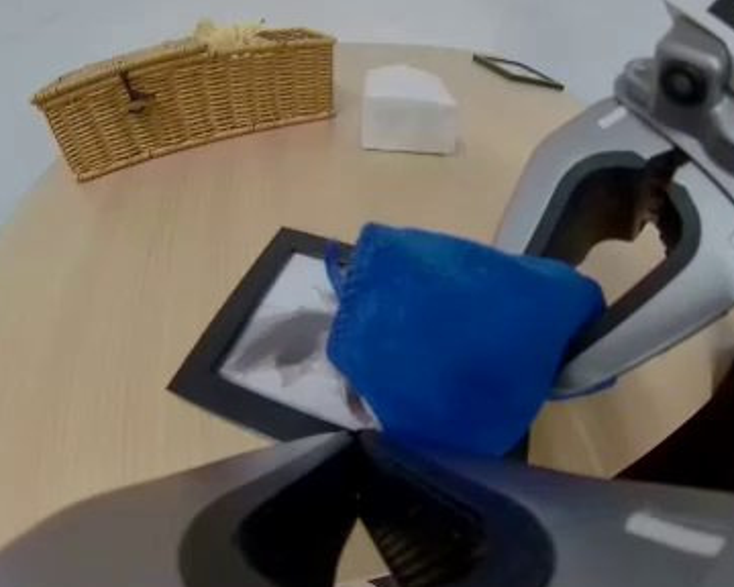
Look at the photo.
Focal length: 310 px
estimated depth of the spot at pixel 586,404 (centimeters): 13.7
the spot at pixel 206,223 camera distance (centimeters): 20.2
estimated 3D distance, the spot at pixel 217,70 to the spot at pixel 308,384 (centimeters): 29.8
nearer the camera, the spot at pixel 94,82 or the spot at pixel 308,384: spot at pixel 308,384
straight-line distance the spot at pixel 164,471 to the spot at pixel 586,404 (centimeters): 20.3
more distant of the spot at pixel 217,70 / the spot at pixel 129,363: spot at pixel 217,70
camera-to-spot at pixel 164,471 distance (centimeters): 10.4
